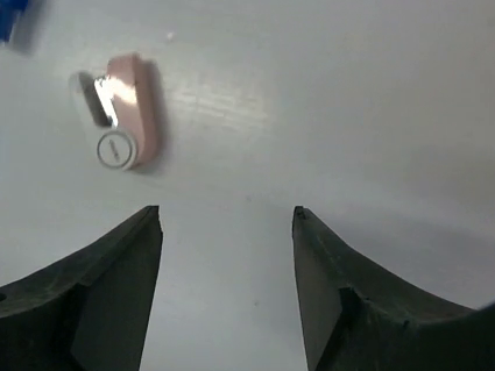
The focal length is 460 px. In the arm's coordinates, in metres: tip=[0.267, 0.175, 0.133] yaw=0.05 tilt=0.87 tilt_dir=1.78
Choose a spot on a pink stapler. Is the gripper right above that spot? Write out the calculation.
Pink stapler: at (126, 114)
Going straight down, the gripper lands at: (274, 190)
Offset right in the picture ~ -0.081 m
Offset up in the picture ~ 0.043 m
Picture right, in the arm's axes = (cos(yaw), sin(yaw)) = (cos(0.05), sin(0.05)) = (0.999, 0.050)
Picture up, in the arm's axes = (-sin(yaw), cos(yaw)) = (-0.050, 0.999)
Move = offset right * picture right + offset up * picture up = -0.081 * (0.999, 0.050) + 0.043 * (-0.050, 0.999) = (-0.083, 0.039) m
Target = tip + move = (0.267, 0.175) + (-0.083, 0.039) = (0.184, 0.214) m
Length of the move = sqrt((-0.083)**2 + 0.039**2) = 0.092 m
Lined up (within 0.02 m)? 0.092 >= 0.02, so no
